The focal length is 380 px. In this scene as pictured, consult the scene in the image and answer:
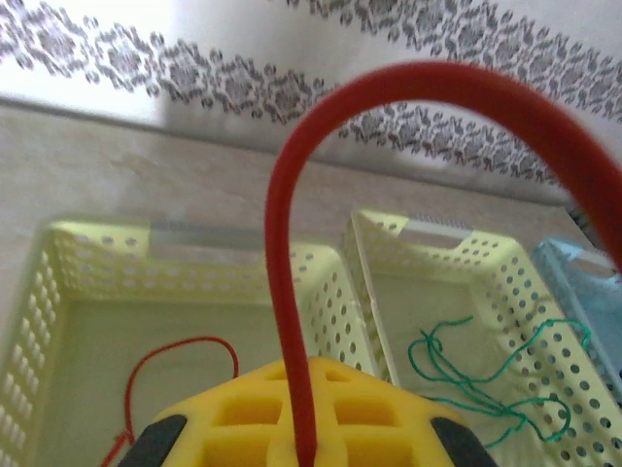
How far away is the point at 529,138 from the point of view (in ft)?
0.116

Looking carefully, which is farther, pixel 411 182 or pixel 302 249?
pixel 411 182

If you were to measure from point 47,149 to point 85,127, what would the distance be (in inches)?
1.96

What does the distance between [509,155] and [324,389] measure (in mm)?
631

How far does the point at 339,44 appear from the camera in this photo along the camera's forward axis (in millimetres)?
416

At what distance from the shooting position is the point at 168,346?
0.870 feet

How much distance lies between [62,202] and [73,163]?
0.053 metres

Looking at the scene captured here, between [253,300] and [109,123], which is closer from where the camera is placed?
[253,300]

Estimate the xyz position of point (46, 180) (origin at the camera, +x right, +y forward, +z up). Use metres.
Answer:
(-0.236, 0.346, 0.051)

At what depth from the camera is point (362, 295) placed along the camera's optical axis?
0.296m

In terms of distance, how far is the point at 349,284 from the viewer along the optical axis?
0.285 m

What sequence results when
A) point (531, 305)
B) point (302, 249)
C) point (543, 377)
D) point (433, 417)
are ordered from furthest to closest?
point (531, 305)
point (543, 377)
point (302, 249)
point (433, 417)

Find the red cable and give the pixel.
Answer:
(279,243)

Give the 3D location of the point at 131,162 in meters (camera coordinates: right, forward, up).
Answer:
(-0.181, 0.397, 0.077)

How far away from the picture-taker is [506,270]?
1.369ft

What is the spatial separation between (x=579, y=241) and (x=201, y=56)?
66.4 centimetres

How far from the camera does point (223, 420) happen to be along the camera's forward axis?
0.221ft

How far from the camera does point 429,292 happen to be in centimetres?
43.0
